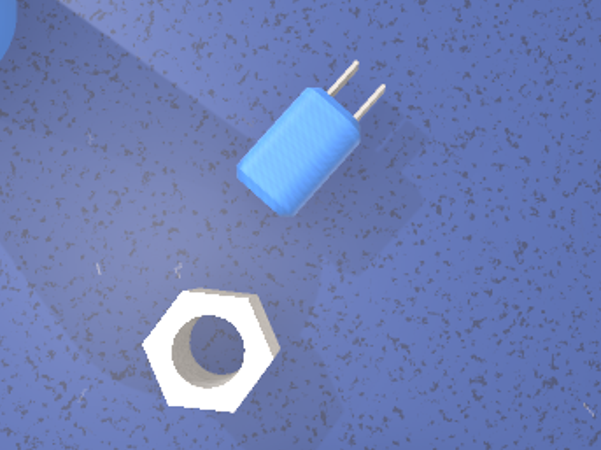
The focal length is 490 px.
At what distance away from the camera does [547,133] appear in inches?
7.22

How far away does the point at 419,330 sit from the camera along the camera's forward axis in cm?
18.2

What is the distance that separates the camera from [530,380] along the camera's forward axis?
17.7 centimetres

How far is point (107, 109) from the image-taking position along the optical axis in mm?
198

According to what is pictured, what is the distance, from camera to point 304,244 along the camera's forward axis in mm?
188

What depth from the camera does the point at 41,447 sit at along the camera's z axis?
190mm

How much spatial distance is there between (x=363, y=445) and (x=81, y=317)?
117mm

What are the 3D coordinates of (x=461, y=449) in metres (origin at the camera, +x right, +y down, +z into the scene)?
(0.061, 0.085, 0.177)

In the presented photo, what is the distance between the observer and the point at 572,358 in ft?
0.579

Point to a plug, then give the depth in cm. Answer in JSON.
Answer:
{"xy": [304, 147], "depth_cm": 16.7}

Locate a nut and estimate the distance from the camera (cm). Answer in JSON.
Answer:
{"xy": [183, 365], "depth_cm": 17.5}

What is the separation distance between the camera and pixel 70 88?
0.200 metres

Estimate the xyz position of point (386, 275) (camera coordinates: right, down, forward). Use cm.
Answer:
(3.3, 2.0, 18.4)
